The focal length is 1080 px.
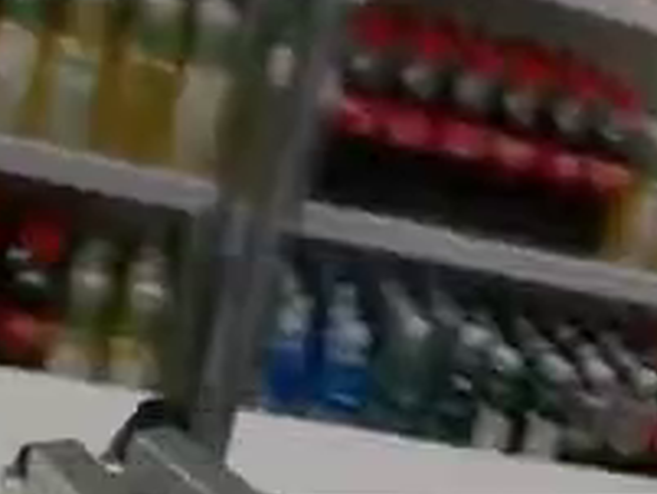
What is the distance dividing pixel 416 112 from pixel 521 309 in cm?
44.7

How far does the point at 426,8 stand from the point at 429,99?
269 mm

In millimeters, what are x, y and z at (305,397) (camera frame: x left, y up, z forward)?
(26, -184, 1384)

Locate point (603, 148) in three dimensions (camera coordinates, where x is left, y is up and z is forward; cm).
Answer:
(-37.6, 13.5, 144.6)

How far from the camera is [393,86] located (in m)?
1.350

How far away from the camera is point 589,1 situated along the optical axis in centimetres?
135.8

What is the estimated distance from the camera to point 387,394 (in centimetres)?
143.5

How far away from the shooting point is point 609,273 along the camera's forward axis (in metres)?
1.450

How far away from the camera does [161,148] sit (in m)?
1.249

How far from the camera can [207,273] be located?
1.239 metres

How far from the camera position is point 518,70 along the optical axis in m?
1.404

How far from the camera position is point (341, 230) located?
52.39 inches

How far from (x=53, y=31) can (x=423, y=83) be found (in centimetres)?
44.7

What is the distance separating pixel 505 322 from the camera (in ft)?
5.211

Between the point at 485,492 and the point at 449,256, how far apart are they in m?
0.786

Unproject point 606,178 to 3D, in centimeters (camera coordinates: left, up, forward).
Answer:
(-37.3, 9.3, 142.1)
